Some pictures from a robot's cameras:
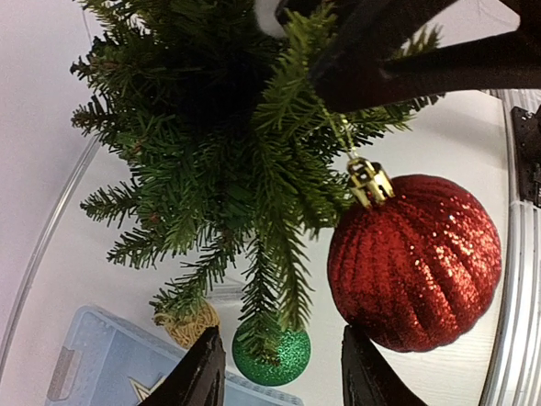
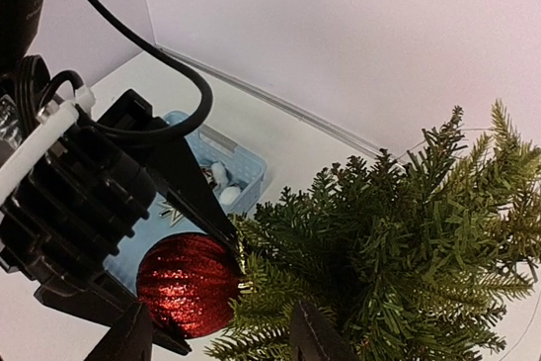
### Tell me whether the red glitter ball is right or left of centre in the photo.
Left

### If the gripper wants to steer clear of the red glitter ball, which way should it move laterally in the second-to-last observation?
Left

